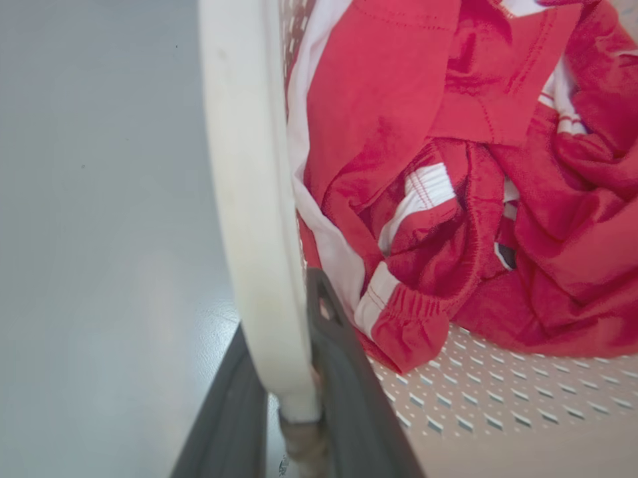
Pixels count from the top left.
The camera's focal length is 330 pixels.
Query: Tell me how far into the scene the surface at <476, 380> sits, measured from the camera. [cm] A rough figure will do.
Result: 15 centimeters
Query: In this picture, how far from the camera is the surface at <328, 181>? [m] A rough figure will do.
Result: 0.15 meters
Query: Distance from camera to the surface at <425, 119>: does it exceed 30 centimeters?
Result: no
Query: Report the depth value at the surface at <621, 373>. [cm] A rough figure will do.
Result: 15 centimeters
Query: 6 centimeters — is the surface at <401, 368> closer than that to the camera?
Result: no
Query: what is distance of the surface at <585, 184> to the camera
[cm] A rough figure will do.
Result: 17 centimeters
